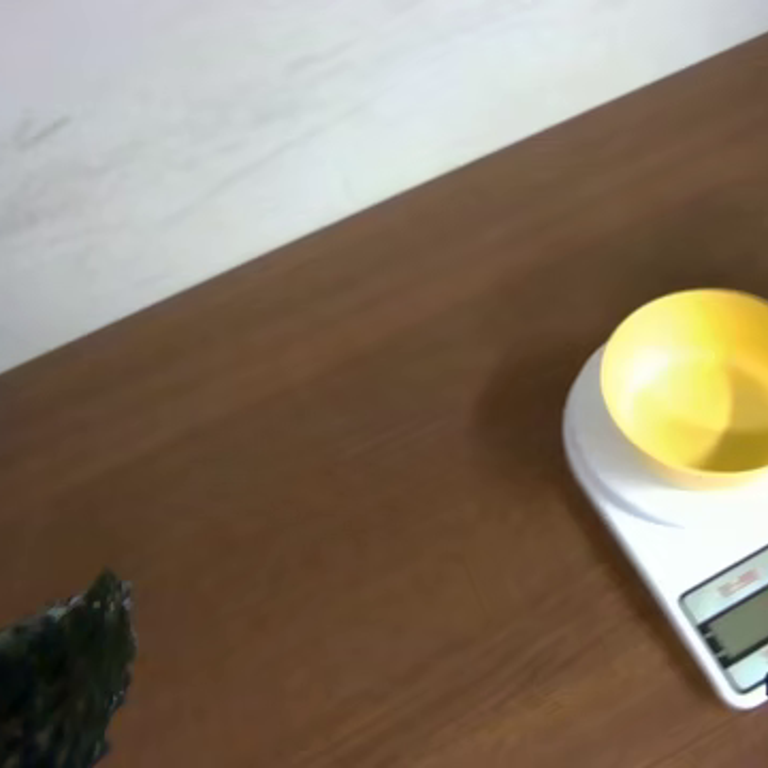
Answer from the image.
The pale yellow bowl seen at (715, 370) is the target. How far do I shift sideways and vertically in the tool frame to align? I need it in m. Aligning the claw with the pale yellow bowl seen at (715, 370) in the gripper's frame takes 0.15 meters right and 0.11 meters down.
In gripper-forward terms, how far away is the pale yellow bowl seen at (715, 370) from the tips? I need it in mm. I'd say 314 millimeters.
